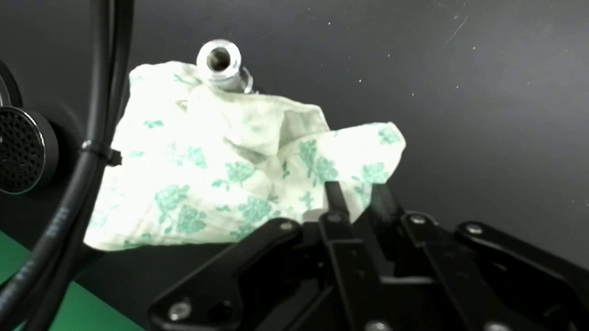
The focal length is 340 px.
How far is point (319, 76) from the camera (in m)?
0.303
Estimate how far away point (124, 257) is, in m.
0.372
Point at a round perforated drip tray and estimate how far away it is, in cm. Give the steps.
Location: (29, 151)
Edge pixels: (29, 112), (29, 190)
Span in the image = 190 - 112 = 78 px
Physical span: about 8.0 cm
Distance from the camera = focal length * physical span / span in the image = 340 * 8.0 / 78 = 34.9 cm
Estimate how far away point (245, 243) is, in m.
0.110
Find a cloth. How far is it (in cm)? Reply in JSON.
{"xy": [233, 145], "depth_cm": 15.4}
